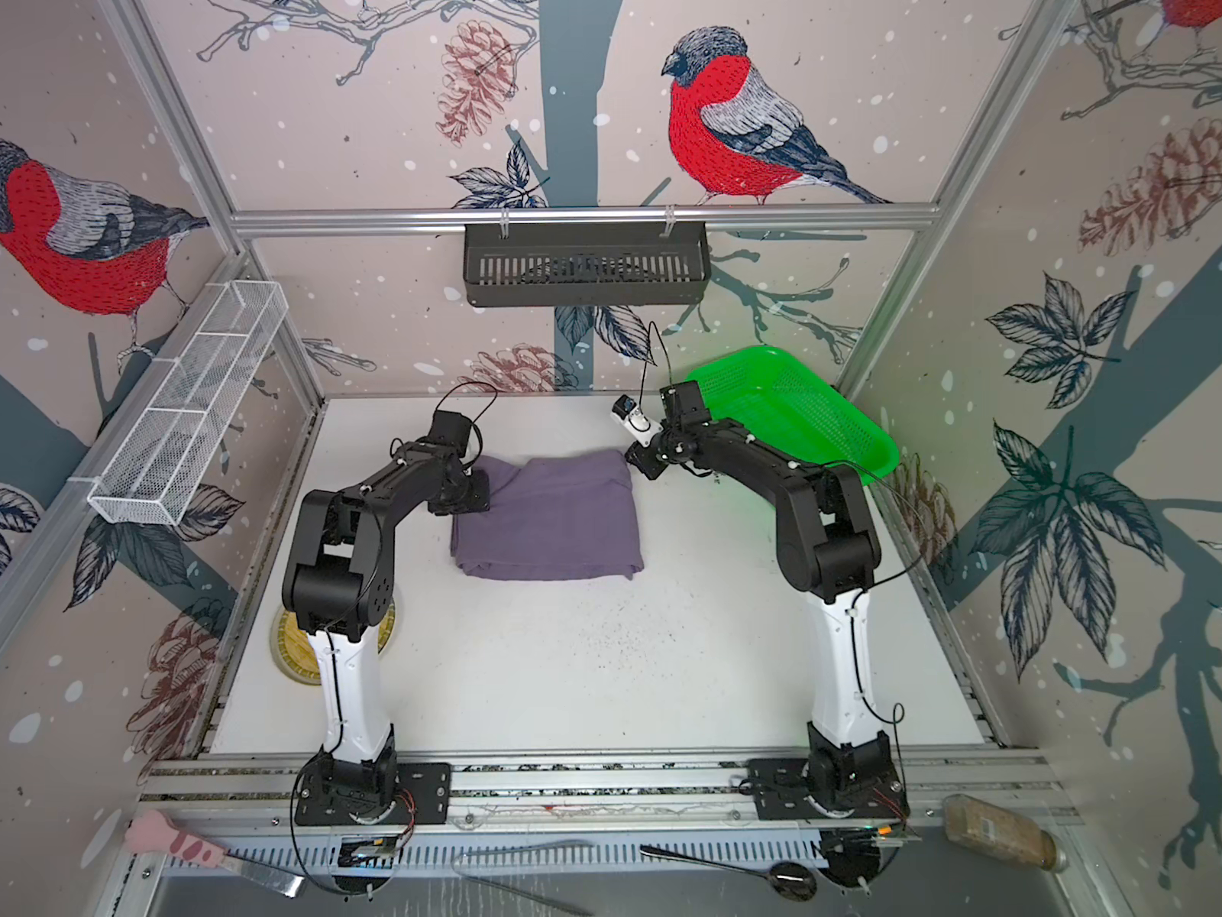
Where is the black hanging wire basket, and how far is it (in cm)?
(505, 265), 97.4 cm
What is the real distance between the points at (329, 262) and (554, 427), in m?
0.570
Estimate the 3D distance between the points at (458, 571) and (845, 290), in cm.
91.1
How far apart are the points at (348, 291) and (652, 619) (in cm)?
84.6
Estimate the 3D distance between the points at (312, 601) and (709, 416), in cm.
61.9
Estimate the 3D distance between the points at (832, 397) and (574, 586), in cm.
63.7
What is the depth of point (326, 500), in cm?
56.5
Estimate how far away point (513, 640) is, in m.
0.891
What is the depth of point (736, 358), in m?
1.191
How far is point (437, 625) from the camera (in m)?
0.908
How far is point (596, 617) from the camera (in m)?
0.918
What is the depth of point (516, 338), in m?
1.197
